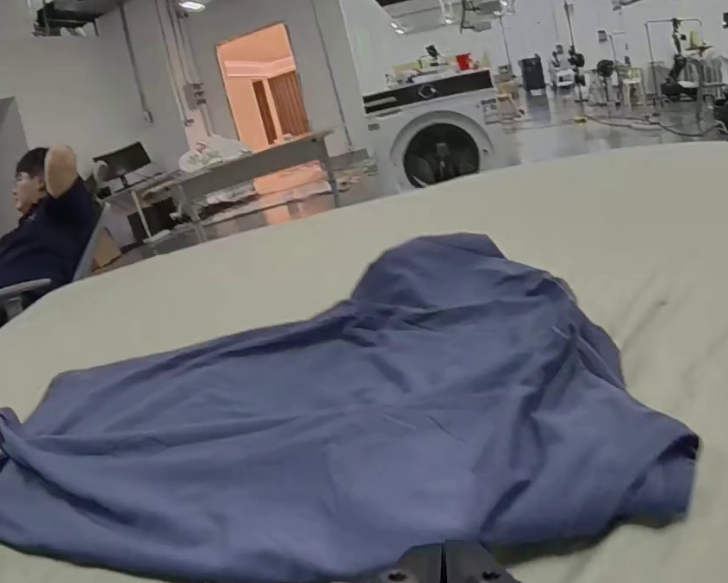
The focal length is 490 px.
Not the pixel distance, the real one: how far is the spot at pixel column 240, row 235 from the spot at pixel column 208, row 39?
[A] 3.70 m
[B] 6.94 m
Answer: B
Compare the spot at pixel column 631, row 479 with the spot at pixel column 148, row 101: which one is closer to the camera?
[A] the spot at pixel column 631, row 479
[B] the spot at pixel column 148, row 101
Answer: A
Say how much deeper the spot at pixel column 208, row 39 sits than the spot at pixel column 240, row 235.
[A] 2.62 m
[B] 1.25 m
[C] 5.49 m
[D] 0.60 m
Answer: C
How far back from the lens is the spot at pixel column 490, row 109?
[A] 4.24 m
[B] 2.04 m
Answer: B
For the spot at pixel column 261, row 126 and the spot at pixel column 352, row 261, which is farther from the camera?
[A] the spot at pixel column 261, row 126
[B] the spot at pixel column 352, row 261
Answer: A
